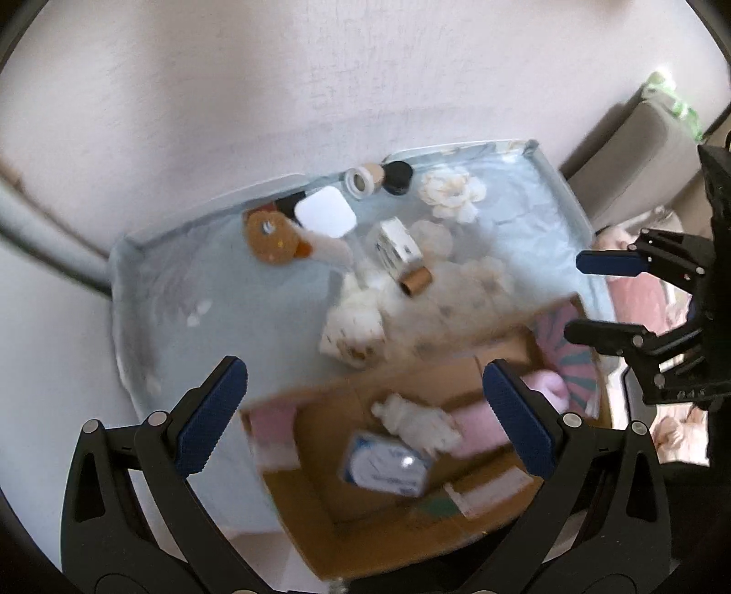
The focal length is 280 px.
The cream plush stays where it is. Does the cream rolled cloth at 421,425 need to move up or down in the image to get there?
up
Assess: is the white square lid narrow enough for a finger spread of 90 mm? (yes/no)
Yes
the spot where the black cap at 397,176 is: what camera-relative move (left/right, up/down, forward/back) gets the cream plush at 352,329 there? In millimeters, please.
49 right, then 163 up, then 13 forward
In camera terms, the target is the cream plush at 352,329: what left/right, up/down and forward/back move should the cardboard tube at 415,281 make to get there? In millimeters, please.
61 left, then 47 down, then 11 forward
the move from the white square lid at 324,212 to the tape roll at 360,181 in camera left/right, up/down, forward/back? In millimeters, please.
41 right, then 32 up, then 15 back
